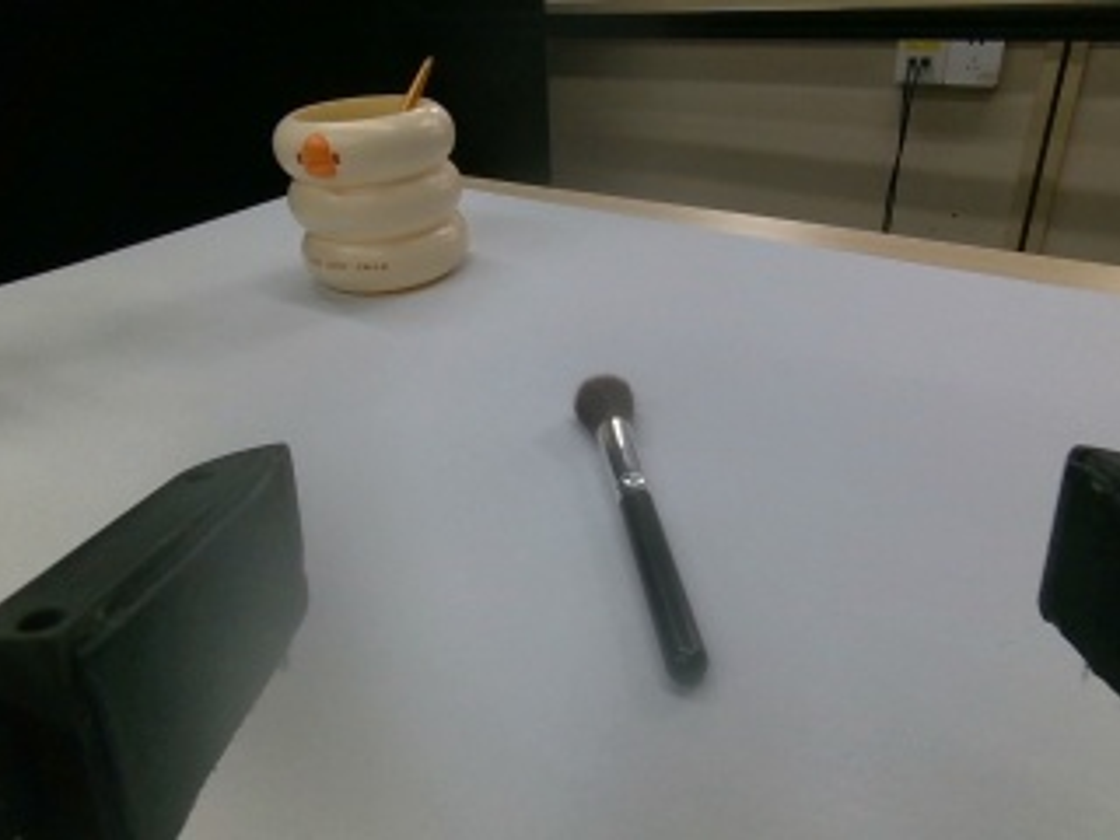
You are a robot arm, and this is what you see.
The cream ringed holder is approximately 9.7 cm in width.
Out of the cream ringed holder and the black makeup brush, the one further from the camera is the cream ringed holder.
